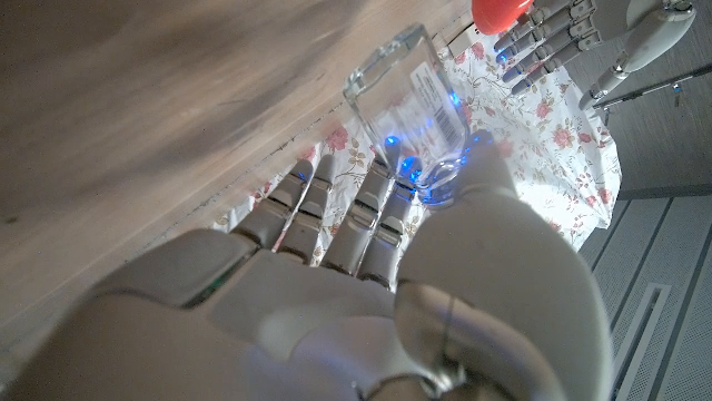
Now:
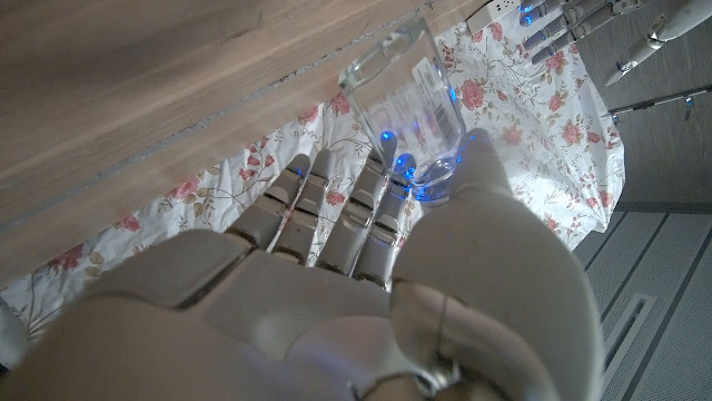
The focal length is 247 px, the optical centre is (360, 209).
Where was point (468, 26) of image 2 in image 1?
[451, 50]
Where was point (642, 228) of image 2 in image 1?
[648, 216]
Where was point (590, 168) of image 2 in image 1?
[585, 168]
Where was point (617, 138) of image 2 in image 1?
[608, 136]
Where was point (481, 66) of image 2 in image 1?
[466, 85]
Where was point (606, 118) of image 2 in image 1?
[595, 119]
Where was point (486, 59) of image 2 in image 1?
[471, 78]
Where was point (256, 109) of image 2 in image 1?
[260, 171]
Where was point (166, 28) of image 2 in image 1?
[189, 164]
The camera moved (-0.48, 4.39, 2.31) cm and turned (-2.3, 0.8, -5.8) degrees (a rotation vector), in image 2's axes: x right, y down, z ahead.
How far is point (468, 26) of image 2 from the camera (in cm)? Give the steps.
Match in image 1: (451, 50)
Lens distortion: small, but non-square pixels can throw off triangulation
Estimated depth ≈ 74.6 cm
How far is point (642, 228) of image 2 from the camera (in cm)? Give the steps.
Match in image 1: (648, 216)
Lens distortion: small
Corrected for the turn = (648, 216) rotated by (2.3, -0.8, 5.8) degrees = (638, 234)
Shift in y = 234 − 228 = 6 px, too small to triangulate
Estimated depth ≈ 163.3 cm
